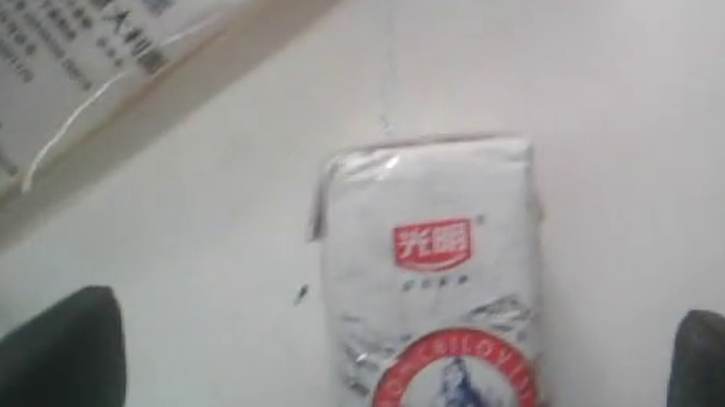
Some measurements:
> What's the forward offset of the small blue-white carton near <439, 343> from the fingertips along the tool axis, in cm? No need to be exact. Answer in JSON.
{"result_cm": 3}
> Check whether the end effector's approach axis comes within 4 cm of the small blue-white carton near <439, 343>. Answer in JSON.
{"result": true}
